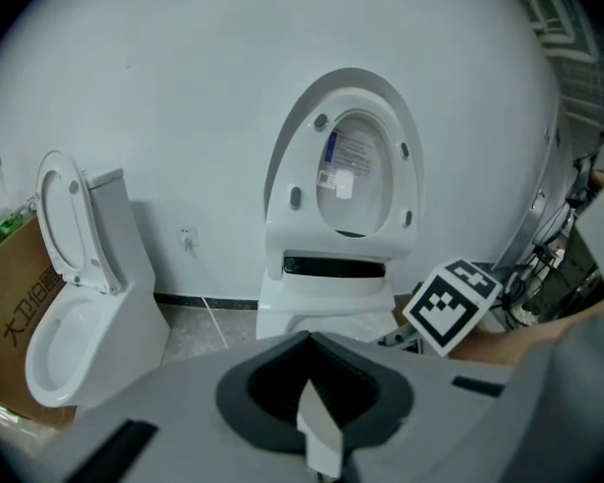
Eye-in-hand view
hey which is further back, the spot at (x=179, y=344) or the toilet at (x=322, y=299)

The spot at (x=179, y=344)

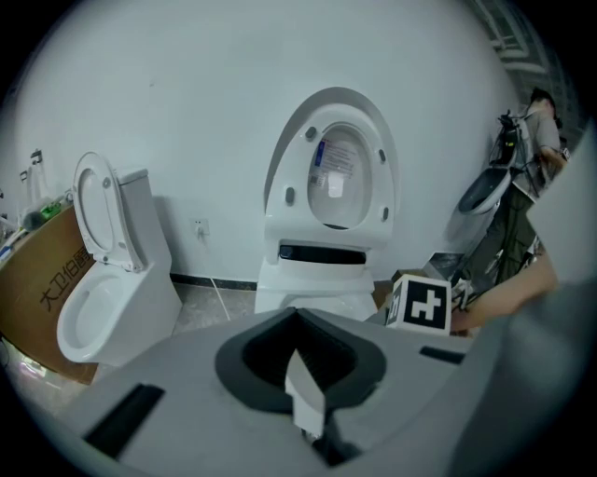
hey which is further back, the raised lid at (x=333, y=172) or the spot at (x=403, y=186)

The spot at (x=403, y=186)

